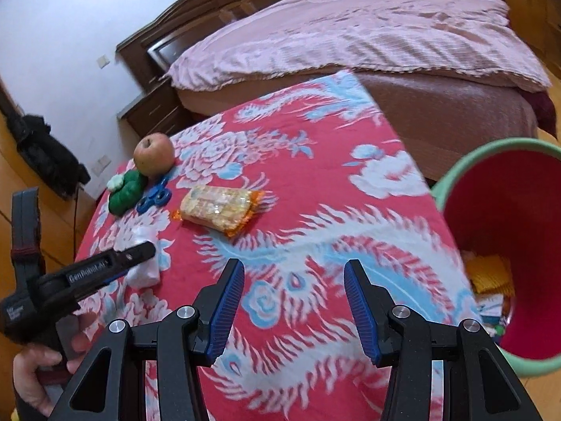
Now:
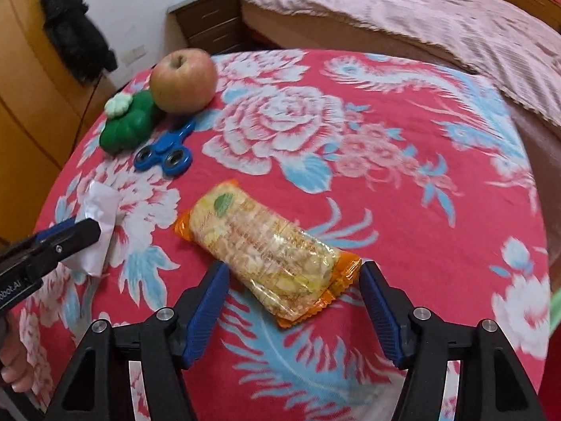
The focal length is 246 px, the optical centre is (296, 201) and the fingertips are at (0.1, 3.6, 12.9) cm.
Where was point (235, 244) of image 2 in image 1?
[202, 205]
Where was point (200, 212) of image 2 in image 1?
[184, 202]
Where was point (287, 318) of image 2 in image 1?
[231, 228]
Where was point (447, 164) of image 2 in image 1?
[306, 133]
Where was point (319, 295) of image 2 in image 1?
[245, 213]
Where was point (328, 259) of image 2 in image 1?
[246, 195]
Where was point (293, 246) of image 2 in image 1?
[229, 195]
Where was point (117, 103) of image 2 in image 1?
[114, 181]
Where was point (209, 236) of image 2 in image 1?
[190, 208]
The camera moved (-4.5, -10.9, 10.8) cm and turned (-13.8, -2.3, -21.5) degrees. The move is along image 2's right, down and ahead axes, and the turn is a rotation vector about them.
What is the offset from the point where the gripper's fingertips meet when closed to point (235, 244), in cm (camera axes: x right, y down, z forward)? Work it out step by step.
In image 1: (202, 205)
Lens distortion: small
With the camera's turn undone = (202, 205) rotated by (13.8, 2.3, 21.5) degrees = (226, 112)
Disparity in y = 112 − 244 = -132 px
Pixels from centre = 112 − 201 = -89 px
Depth = (focal length × move down − pixels from centre × move ahead) / disparity = (246 × (-10.9) − (-89) × 10.8) / (-132) = (-2681.4 − (-961.2)) / (-132) = -1720.2 / (-132) = 13.0 cm
Right of the camera = (x − centre x) × depth / focal length = (235 − 296) × 13.0 / 246 = -3.2 cm
Down from the camera = (y − centre y) × depth / focal length = (244 − 201) × 13.0 / 246 = 2.3 cm
From the fingertips = (right, down, depth) − fingertips = (-3.2, 2.3, 13.0) − (0.1, 3.6, 12.9) = (-3.3, -1.3, 0.1) cm
Would closing now pinch that exact spot? maybe
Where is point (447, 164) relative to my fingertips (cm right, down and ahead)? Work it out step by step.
In image 1: (306, 133)
Lens distortion: too large to triangulate
Estimated depth ≈ 15.3 cm
Right of the camera ≈ 11.0 cm
Down from the camera ≈ -2.7 cm
From the fingertips = (right, down, depth) − fingertips = (11.0, -2.7, 15.3) − (0.1, 3.6, 12.9) = (10.9, -6.3, 2.4) cm
Would closing now pinch that exact spot? no
